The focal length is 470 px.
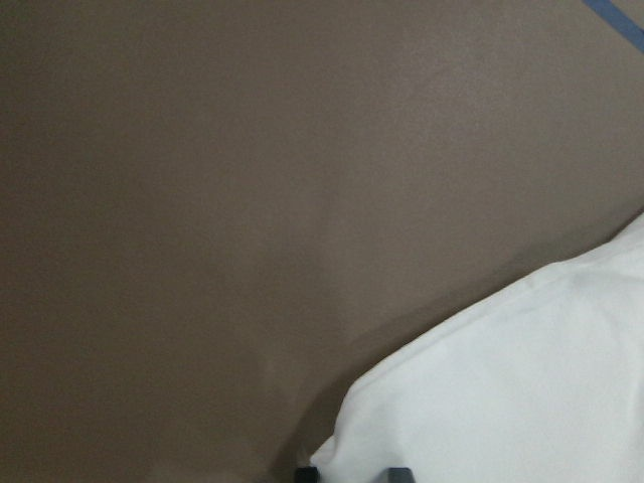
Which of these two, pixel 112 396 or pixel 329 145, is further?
pixel 329 145

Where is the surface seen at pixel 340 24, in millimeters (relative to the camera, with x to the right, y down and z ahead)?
(6, -78, 166)

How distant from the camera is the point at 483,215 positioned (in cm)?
18.5

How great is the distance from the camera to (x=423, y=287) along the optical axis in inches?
6.91

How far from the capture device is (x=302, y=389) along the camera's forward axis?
159 millimetres

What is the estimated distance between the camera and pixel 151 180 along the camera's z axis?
0.144 m

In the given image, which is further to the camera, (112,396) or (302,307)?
(302,307)

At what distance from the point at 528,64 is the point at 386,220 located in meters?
0.093

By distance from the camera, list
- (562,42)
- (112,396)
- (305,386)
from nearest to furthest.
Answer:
(112,396)
(305,386)
(562,42)

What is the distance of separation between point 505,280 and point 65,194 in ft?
0.523

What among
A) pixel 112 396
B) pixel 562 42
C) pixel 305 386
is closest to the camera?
pixel 112 396

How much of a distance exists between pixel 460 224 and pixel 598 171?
3.00 inches

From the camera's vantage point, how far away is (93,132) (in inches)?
5.47

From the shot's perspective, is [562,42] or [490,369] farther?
[562,42]

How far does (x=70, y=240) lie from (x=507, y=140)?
0.534ft

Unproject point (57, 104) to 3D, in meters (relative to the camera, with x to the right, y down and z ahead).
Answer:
(-0.077, -0.041, 0.136)

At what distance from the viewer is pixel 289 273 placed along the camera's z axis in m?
0.159

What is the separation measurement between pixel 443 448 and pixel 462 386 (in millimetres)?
22

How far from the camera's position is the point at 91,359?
5.43 inches

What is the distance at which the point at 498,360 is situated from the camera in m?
0.175

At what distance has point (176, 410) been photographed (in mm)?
146

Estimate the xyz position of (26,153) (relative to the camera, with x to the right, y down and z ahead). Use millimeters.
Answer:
(-84, -26, 133)

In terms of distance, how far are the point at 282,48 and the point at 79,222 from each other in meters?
0.086
